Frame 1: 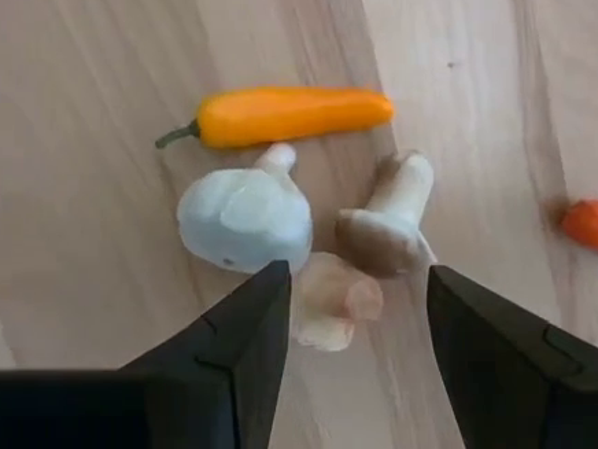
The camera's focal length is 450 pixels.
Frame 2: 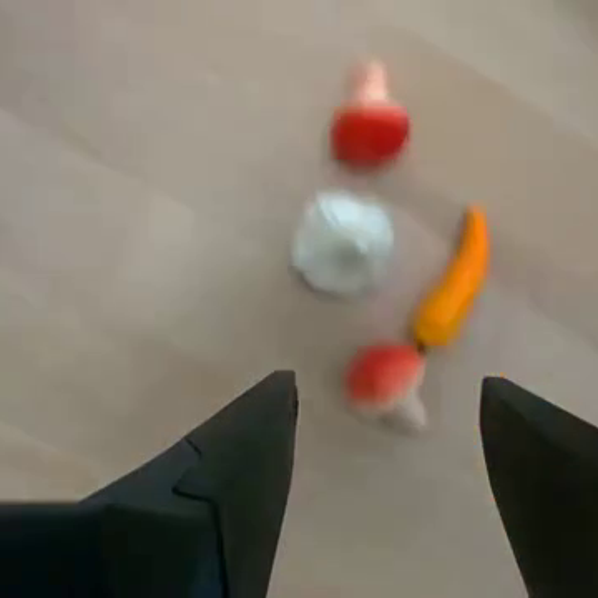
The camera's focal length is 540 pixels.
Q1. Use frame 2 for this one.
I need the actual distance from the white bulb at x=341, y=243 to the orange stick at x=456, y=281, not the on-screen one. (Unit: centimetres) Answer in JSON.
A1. {"result_cm": 4.5}

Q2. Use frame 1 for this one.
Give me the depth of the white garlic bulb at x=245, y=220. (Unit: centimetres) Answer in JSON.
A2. {"result_cm": 10.8}

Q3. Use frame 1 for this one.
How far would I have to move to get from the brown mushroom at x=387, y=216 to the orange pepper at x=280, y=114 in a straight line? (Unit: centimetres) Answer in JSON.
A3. {"result_cm": 4.1}

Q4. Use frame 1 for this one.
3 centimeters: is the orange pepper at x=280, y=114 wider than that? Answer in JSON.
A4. {"result": false}

